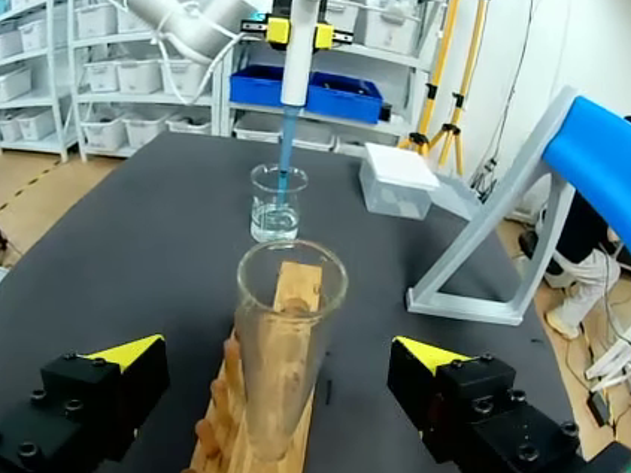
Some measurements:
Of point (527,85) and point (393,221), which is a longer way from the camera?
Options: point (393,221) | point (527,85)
point (527,85)
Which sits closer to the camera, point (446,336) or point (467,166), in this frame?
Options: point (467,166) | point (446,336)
point (446,336)
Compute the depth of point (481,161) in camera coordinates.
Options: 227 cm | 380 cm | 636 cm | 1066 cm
227 cm
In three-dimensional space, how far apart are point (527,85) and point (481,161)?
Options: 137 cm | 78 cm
78 cm
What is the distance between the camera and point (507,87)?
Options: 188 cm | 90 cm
188 cm
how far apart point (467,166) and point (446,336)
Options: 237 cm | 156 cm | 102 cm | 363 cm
237 cm
